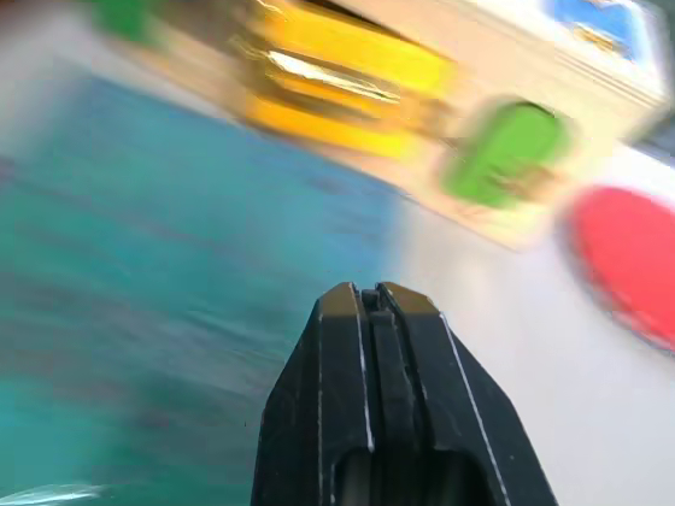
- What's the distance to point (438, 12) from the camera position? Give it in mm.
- Maybe 216 mm.
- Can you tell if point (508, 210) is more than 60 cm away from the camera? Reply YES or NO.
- NO
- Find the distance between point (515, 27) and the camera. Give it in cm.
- Depth: 21.4 cm.
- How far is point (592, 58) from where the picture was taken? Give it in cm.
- Roughly 22.1 cm from the viewpoint.
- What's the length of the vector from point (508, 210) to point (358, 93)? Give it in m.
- roughly 0.117 m
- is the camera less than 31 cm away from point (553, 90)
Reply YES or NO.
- YES
